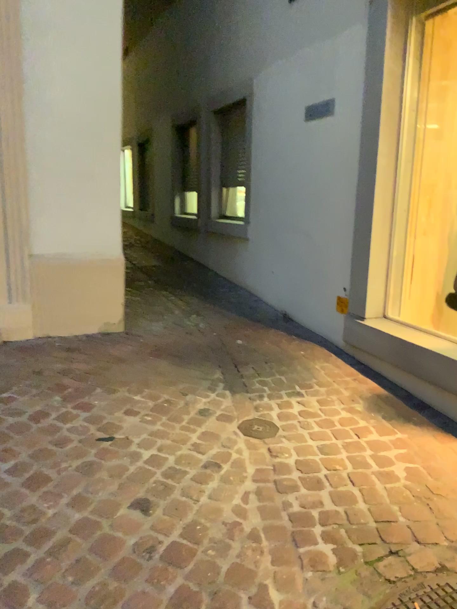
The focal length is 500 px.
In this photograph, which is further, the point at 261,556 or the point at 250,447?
the point at 250,447

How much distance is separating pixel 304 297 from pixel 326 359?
777mm

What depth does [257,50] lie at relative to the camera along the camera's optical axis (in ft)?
14.6

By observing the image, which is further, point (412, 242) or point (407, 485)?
point (412, 242)

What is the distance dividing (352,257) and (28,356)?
211cm

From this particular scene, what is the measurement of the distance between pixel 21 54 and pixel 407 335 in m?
2.80

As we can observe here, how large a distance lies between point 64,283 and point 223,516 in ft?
6.77

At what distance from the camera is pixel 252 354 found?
3.37m

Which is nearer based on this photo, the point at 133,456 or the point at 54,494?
the point at 54,494

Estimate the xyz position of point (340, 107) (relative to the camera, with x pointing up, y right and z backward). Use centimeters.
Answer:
(128, 75, -336)

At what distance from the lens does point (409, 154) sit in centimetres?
316

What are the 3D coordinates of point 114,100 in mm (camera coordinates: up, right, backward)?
(1314, -752, -3338)

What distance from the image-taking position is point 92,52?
3.20 m

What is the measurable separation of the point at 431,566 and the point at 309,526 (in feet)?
1.33

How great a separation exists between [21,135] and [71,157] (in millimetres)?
316

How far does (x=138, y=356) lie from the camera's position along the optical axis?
314cm

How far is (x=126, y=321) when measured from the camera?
3875 millimetres

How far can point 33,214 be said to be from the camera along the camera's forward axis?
3.18 m

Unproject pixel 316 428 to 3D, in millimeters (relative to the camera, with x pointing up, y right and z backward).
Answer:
(-634, 433, -2445)

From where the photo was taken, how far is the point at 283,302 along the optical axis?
4281mm

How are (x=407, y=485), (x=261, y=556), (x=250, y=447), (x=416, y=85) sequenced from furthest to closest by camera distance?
(x=416, y=85) > (x=250, y=447) > (x=407, y=485) > (x=261, y=556)

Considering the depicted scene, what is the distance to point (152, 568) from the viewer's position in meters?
1.52

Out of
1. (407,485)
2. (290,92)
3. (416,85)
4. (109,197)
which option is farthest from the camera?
(290,92)
